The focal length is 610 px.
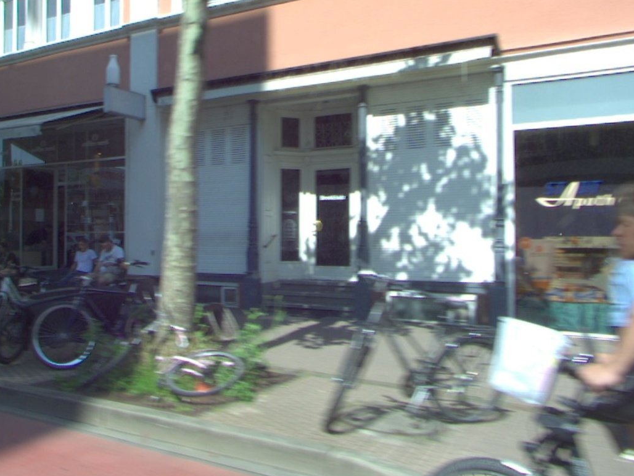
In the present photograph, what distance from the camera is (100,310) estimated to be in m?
6.59

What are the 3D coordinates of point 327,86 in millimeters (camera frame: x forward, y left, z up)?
(10593, -158, 2538)

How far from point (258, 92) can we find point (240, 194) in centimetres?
194

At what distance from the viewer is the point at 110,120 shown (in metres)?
12.6

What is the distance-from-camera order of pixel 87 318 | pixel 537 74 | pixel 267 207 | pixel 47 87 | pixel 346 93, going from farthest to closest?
pixel 47 87 > pixel 267 207 > pixel 346 93 > pixel 537 74 > pixel 87 318

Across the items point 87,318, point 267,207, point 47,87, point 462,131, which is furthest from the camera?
point 47,87

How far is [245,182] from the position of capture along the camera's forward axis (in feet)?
38.0

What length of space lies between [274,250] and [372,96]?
3.39 m

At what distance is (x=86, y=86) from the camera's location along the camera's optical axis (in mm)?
12987

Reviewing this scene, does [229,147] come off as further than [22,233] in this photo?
No

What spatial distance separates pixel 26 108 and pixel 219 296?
675cm

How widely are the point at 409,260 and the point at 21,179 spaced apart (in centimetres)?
935

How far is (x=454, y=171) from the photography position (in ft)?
32.9

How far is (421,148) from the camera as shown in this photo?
10.2 meters

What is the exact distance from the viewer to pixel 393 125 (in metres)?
10.4

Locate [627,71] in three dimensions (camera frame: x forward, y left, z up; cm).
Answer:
(886, -420, 219)

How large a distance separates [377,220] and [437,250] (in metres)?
1.11

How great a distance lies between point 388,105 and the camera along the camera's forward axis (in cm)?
1046

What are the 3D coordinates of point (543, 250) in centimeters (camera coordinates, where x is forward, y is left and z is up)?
(961, -333, -17)

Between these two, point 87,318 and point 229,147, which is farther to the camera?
point 229,147

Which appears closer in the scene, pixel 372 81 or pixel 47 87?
pixel 372 81

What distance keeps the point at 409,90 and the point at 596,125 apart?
2.81 meters

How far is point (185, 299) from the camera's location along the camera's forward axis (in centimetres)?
588
